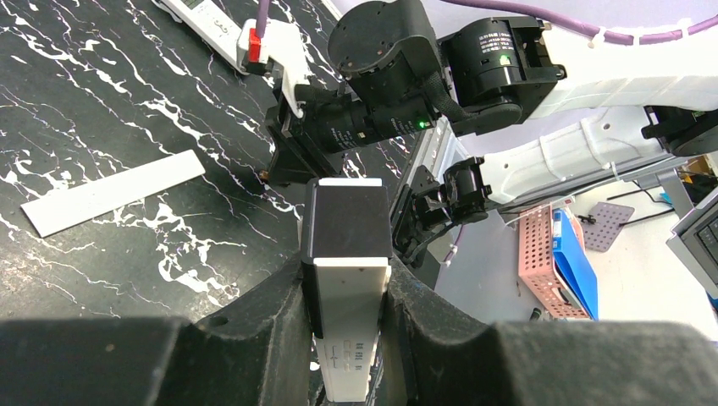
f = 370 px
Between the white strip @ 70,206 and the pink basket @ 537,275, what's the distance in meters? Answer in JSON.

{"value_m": 0.826}

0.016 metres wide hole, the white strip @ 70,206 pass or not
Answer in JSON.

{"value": false}

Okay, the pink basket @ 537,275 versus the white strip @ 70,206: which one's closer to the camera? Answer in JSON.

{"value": "white strip"}

